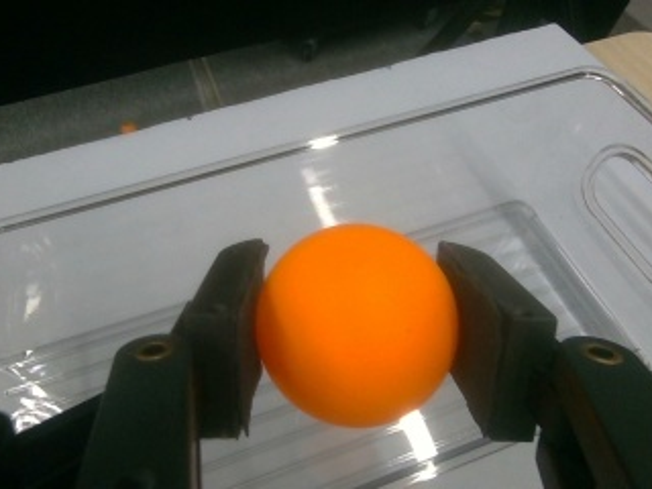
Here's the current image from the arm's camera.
Taking depth into account, the spot at (x=524, y=143) and the spot at (x=78, y=335) are 22.8 centimeters apart.
The spot at (x=524, y=143) appears at a camera distance of 23.0 centimeters.
Seen from the camera, the spot at (x=78, y=335) lies at a depth of 17.8 centimeters.
Along the camera's viewing axis, the spot at (x=249, y=141) is 24.1 centimeters out.
Measured from the camera, the spot at (x=47, y=324) is 17.8 centimeters away.
Measured from the camera, the closer of the spot at (x=485, y=243) and the spot at (x=249, y=113) is the spot at (x=485, y=243).
